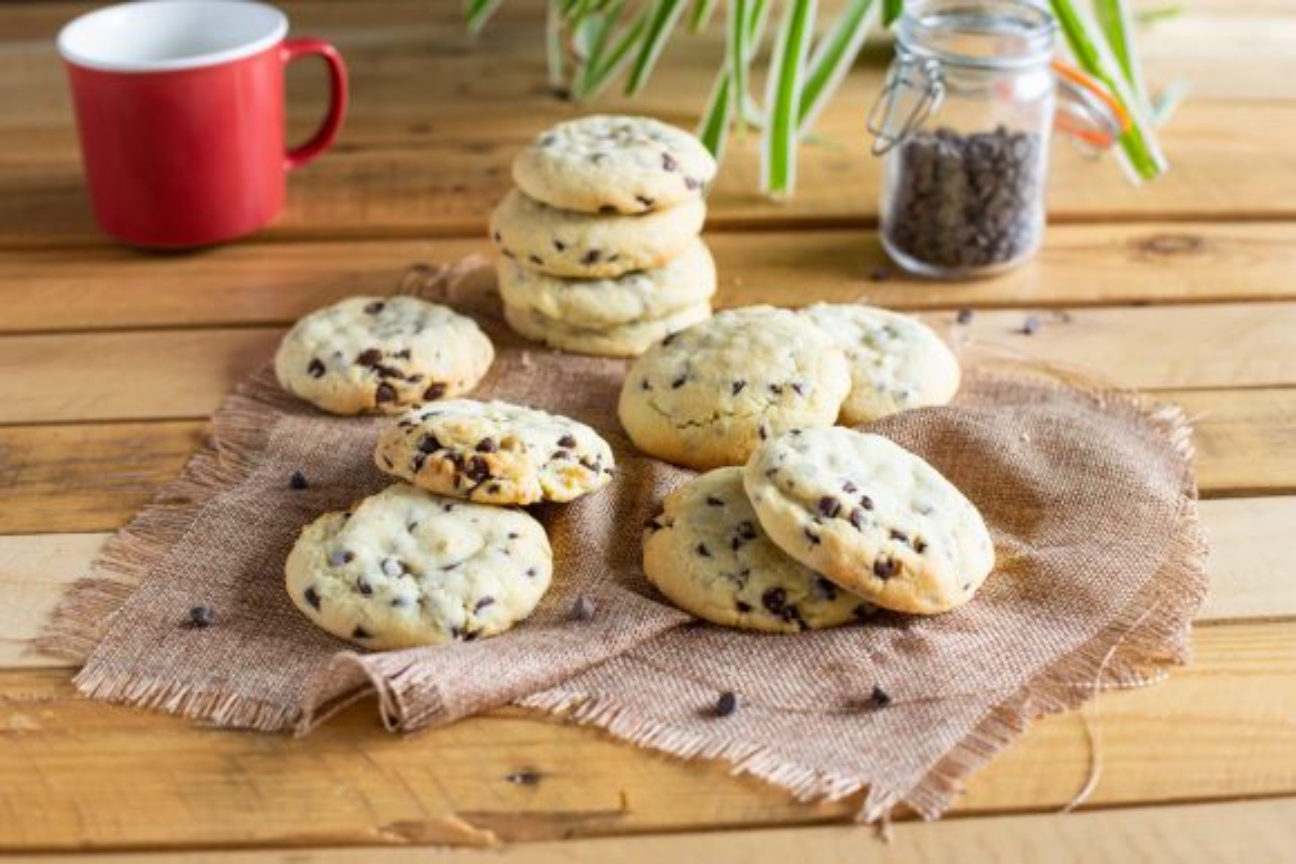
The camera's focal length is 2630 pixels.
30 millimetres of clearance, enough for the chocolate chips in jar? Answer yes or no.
no
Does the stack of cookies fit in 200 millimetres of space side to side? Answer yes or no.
yes
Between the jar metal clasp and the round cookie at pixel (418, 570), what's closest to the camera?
the round cookie
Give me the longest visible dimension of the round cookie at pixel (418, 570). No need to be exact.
~77 millimetres
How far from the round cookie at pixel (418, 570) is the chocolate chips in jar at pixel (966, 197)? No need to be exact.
~289 millimetres
